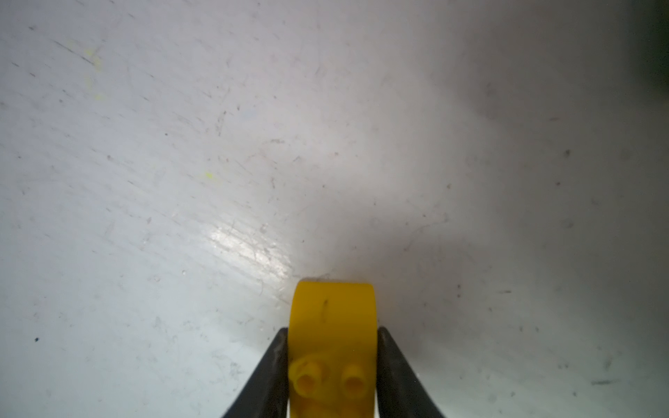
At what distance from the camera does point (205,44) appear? Roughly 8.6cm.
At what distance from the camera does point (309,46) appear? Roughly 8.4cm.
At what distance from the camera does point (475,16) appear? Roughly 8.1cm.
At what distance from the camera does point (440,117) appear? Roughly 8.6cm.
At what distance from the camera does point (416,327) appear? Roughly 10.0cm.
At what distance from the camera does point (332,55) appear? Roughly 8.4cm.
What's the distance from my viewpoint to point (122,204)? Estimated at 9.7cm.
